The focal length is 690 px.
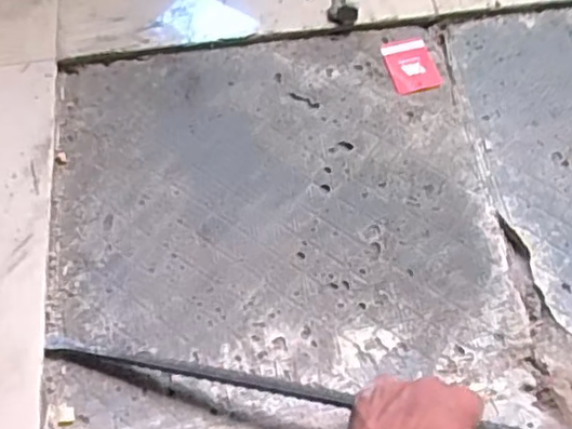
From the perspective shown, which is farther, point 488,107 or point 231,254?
point 488,107

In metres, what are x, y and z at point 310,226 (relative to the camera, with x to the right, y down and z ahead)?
(0.022, 0.011, 0.609)

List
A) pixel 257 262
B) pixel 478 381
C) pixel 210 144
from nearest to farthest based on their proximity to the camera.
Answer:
pixel 478 381 < pixel 257 262 < pixel 210 144

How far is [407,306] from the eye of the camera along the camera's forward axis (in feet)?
1.863

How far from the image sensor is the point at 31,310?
573mm

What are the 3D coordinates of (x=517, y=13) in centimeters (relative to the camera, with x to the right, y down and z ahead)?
(24.4, -21.2, 72.2)

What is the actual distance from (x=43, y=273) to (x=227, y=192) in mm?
171

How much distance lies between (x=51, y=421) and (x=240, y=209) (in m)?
0.232

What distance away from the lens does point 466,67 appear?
691 millimetres

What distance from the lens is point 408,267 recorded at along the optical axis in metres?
0.586

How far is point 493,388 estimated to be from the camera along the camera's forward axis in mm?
533

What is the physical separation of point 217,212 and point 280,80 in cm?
16.2

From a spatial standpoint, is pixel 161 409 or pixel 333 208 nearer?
pixel 161 409

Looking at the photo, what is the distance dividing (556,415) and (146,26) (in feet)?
1.759

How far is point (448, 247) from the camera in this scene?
1.941 feet

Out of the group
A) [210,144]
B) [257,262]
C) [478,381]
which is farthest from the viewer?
[210,144]

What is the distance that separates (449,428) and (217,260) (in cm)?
25.3

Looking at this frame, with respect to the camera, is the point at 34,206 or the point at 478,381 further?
the point at 34,206

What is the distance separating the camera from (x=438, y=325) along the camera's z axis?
1.832 feet

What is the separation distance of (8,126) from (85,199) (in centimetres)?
11.3

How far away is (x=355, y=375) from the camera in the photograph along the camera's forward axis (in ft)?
1.779

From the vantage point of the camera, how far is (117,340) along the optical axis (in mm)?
563

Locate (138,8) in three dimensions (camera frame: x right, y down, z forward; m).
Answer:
(-0.154, -0.217, 0.736)
